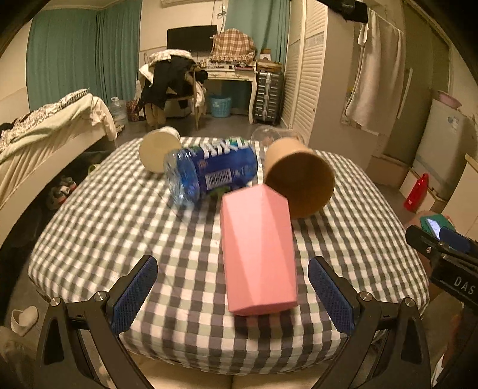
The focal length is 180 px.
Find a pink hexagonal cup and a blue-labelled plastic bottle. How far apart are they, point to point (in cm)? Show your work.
Pink hexagonal cup: at (256, 229), depth ≈ 12.8 cm
Blue-labelled plastic bottle: at (220, 166), depth ≈ 20.6 cm
Difference in the image plane ≈ 6.8 cm
Depth difference = 20.6 − 12.8 = 7.8 cm
Total distance = √(difference in the image plane² + depth difference²) = √(6.8² + 7.8²) = 10.3 cm
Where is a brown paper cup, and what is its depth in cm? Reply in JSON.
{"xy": [294, 171], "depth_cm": 25.7}
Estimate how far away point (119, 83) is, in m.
2.234
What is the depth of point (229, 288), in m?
0.115
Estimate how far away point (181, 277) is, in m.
0.153
